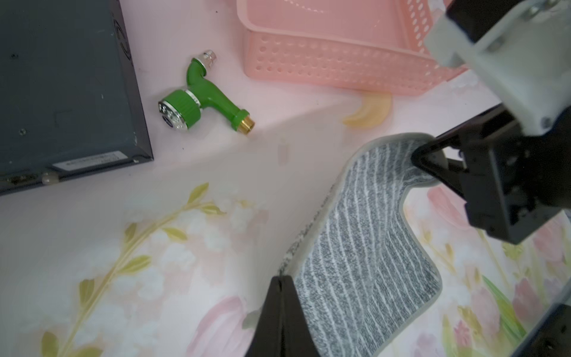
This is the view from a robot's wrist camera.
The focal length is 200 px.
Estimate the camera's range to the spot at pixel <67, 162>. 17.8 centimetres
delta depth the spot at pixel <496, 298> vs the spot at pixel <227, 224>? 7.2 centimetres
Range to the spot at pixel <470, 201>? 13.8 centimetres
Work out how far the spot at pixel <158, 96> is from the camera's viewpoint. 24.3 centimetres
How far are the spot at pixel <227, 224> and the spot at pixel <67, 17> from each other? 24.9 centimetres
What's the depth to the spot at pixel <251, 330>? 21.5 centimetres
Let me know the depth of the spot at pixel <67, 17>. 19.6 centimetres
